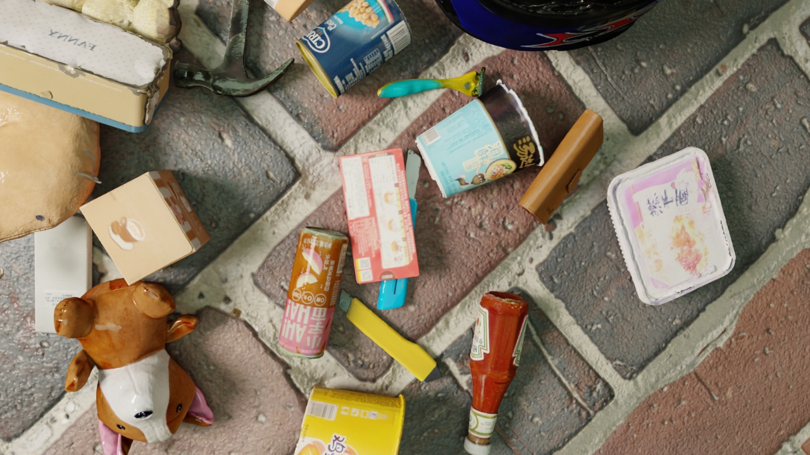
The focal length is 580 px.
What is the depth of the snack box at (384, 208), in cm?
68.6
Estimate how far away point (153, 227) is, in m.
0.586
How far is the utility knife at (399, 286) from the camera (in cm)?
70.9
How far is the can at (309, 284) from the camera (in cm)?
67.9
